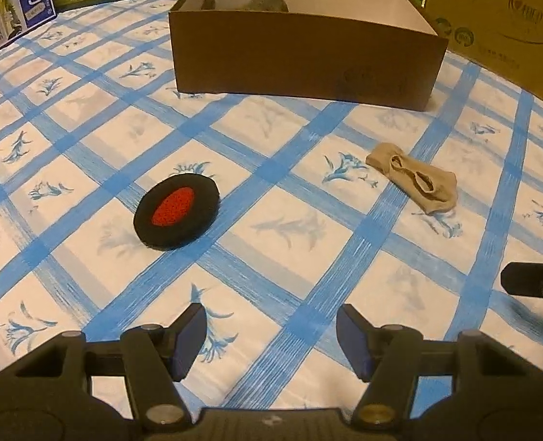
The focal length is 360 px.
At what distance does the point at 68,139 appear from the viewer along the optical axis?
1.290ft

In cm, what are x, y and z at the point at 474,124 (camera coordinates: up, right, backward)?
(13.8, 29.0, -44.7)

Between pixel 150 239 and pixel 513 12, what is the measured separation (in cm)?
68.4

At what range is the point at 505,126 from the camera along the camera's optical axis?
1.490ft

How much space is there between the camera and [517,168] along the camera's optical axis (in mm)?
399

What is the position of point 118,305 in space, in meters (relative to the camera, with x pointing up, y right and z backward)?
(-0.069, -0.124, -0.271)

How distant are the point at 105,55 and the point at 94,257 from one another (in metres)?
0.412

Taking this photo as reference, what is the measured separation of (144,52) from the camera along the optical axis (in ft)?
1.734

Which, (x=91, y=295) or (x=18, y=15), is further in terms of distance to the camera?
(x=18, y=15)

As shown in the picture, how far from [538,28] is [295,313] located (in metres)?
0.642

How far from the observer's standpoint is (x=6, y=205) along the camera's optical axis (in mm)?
325

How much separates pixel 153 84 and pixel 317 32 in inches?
9.39

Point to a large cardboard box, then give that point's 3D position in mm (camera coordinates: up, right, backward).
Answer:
[538,13], at (366, 471, -425)

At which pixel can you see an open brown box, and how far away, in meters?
[307,56], 0.403 meters

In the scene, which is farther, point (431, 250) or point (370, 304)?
point (431, 250)

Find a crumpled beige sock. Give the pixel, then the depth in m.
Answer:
[416, 178], 0.352 m

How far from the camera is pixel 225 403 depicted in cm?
23.0

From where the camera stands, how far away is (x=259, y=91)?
0.448 m

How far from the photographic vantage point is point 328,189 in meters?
0.357

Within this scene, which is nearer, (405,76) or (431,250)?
(431,250)
